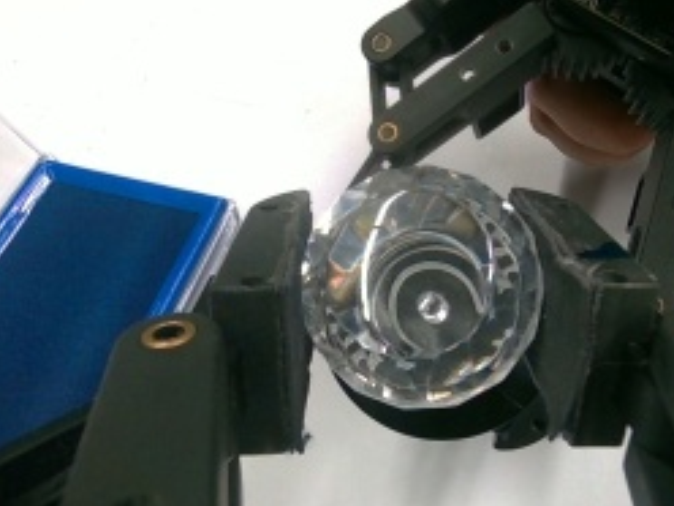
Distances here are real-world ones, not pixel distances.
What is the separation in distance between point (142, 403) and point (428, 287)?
4.3 centimetres

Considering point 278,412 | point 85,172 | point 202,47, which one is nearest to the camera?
point 278,412

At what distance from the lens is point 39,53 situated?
31.9cm

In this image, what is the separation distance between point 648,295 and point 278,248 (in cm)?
5.2

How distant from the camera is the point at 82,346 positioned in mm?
206

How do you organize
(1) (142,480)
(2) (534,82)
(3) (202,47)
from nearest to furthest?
(1) (142,480) → (2) (534,82) → (3) (202,47)

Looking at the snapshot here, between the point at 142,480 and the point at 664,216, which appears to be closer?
the point at 142,480

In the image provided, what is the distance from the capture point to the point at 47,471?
0.231ft

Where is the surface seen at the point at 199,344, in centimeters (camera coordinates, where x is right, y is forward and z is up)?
(-1.7, 7.5, -1.2)

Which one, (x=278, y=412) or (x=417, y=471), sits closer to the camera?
(x=278, y=412)

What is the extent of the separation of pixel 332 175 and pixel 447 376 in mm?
180

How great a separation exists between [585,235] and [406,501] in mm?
125

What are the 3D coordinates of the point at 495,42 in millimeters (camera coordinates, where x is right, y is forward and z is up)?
(38, 138, 49)

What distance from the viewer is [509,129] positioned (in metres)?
0.27

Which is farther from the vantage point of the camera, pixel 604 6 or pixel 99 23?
pixel 99 23

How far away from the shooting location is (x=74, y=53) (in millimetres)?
317

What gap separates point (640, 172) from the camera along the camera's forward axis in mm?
245

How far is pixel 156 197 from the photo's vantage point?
9.44 inches

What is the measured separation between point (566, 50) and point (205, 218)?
145 millimetres

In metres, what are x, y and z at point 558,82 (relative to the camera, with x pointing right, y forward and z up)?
(0.066, 0.173, 0.050)

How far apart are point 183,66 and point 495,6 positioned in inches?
7.79

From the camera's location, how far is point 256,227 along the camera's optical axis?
0.10 metres

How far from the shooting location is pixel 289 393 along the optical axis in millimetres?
82
